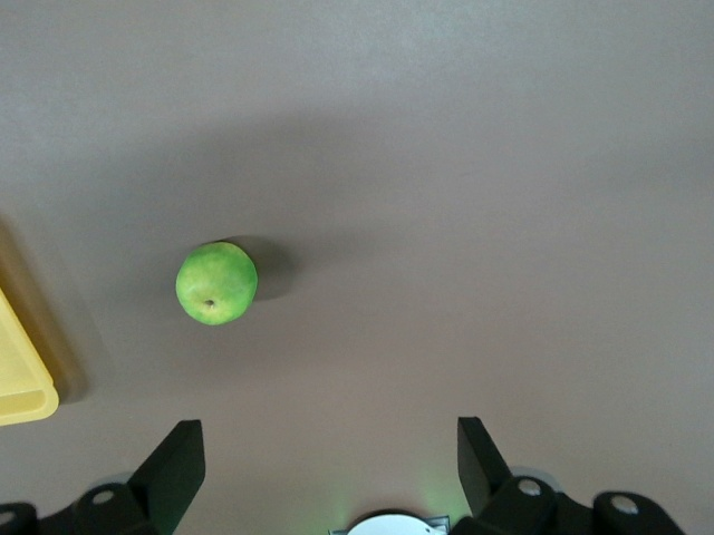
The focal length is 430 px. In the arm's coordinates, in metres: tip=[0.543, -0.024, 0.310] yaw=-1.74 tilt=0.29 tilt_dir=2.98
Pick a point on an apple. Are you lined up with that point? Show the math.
Apple: pixel (216, 279)
Going straight down, the gripper lands at: (344, 207)
Error right in the picture ~ -0.122 m
Error up in the picture ~ -0.051 m
Picture right, in the arm's axes = (cos(yaw), sin(yaw)) = (cos(-1.74), sin(-1.74)) = (-0.168, -0.986)
Picture up, in the arm's axes = (-sin(yaw), cos(yaw)) = (0.986, -0.168)
Move = error right * picture right + error up * picture up = -0.122 * (-0.168, -0.986) + (-0.051) * (0.986, -0.168) = (-0.030, 0.129) m
Target = tip + move = (0.543, -0.024) + (-0.030, 0.129) = (0.513, 0.105) m
Length of the move = sqrt((-0.030)**2 + 0.129**2) = 0.132 m
Lined up (within 0.02 m)? 0.132 >= 0.02, so no
